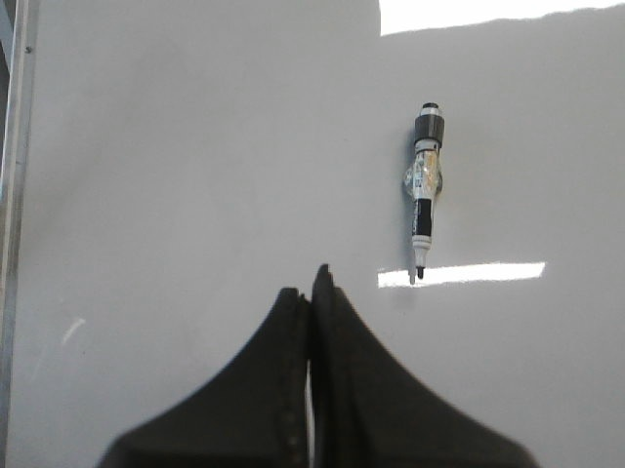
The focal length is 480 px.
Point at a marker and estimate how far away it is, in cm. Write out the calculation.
Location: (424, 179)
Opposite edges: (420, 278), (426, 103)
Apparent span = √((426 - 420)² + (278 - 103)²) = 175 px
Actual span ≈ 13.7 cm
Depth = focal length · actual span / apparent span = 480 · 13.7 / 175 = 37.6 cm
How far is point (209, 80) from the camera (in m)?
0.422
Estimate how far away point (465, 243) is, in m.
0.371
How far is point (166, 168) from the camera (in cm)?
40.7
